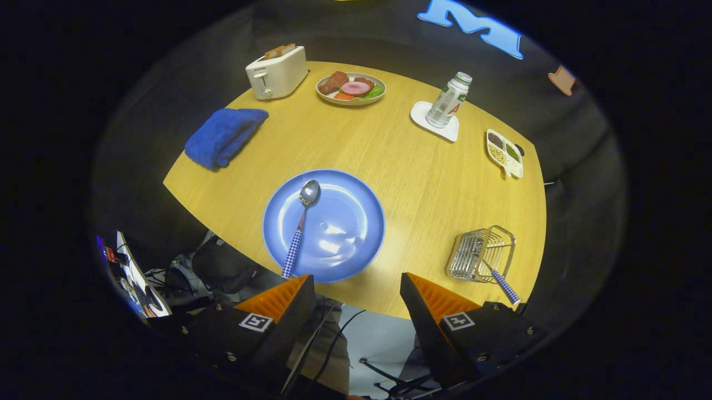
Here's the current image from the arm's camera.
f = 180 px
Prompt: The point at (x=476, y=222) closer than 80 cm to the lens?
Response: Yes

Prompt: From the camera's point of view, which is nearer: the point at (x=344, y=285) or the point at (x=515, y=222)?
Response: point at (x=344, y=285)

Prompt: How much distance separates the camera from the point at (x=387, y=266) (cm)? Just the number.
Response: 30.6

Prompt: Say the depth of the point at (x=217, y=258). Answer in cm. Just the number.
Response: 53.5

